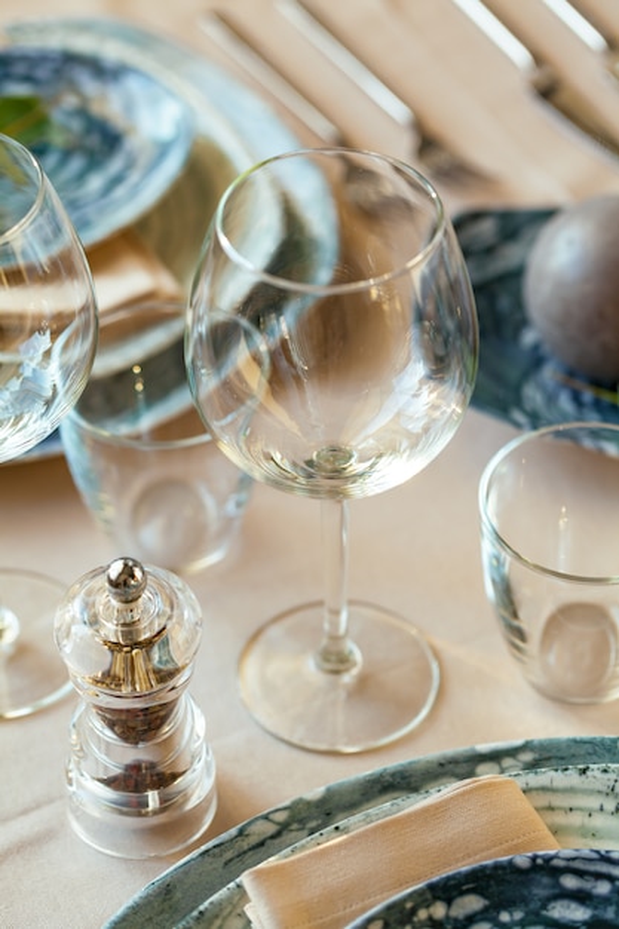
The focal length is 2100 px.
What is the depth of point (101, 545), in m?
0.811
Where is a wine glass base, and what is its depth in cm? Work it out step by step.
Position in the image: (339, 695)
Opposite edges: (239, 680), (438, 681)
Size in the image = √((438 - 239)² + (681 - 680)²) = 199 px
Real size ≈ 7.2 cm
Depth = focal length · real size / size in the image = 2100 · 7.2 / 199 = 76.0 cm
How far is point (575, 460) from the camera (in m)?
0.792
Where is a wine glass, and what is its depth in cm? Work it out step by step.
Position in the image: (333, 407)
Opposite edges: (328, 149), (337, 750)
Size in the image = √((337 - 328)² + (750 - 149)²) = 601 px
Real size ≈ 19.9 cm
Depth = focal length · real size / size in the image = 2100 · 19.9 / 601 = 69.5 cm
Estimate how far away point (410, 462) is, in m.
0.690
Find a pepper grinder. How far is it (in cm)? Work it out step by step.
Position in the image: (135, 713)
Opposite edges: (123, 558), (147, 855)
Size in the image = √((147 - 123)² + (855 - 558)²) = 298 px
Real size ≈ 9.8 cm
Depth = focal length · real size / size in the image = 2100 · 9.8 / 298 = 69.1 cm
